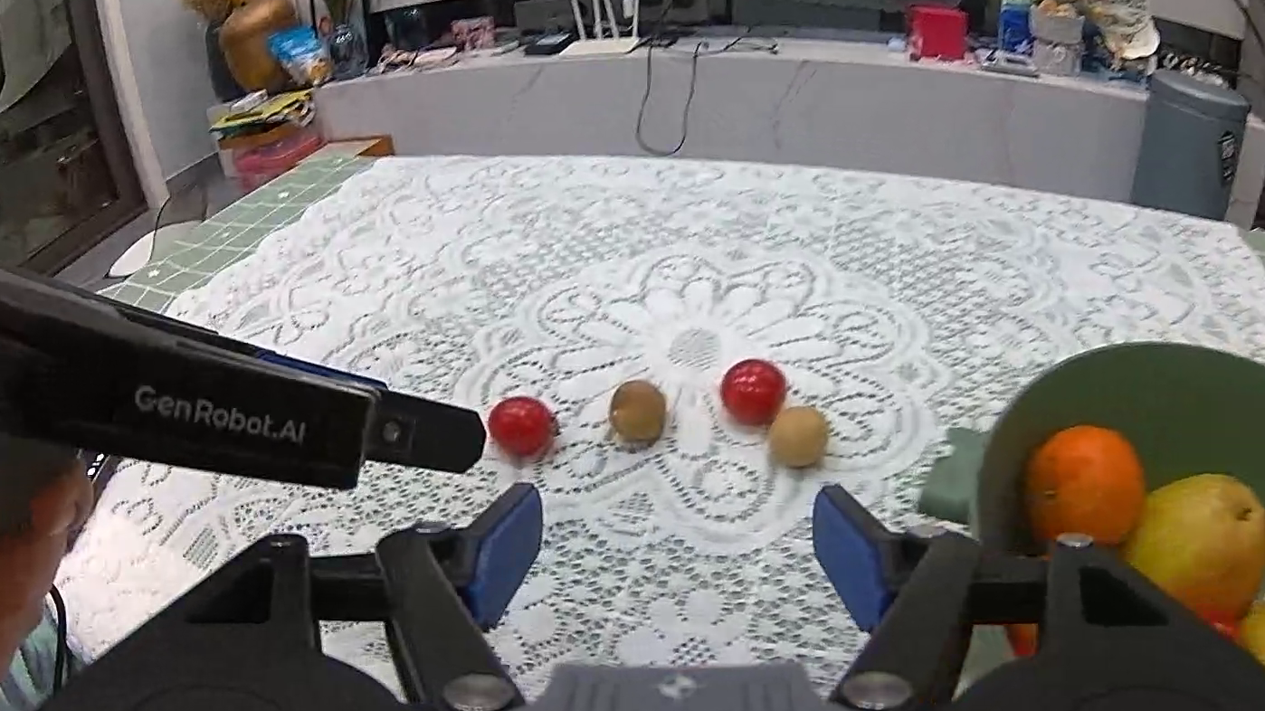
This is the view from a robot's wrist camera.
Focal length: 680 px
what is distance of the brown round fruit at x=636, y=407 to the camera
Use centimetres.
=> Maybe 30.2 centimetres.
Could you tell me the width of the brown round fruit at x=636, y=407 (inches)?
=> Just about 1.0 inches.
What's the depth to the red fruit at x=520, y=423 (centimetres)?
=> Roughly 29.7 centimetres from the viewpoint.
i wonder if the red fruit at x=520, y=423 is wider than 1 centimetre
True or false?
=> true
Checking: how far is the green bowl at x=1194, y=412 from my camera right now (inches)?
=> Roughly 8.1 inches.
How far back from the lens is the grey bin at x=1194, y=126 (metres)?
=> 1.053 metres from the camera.
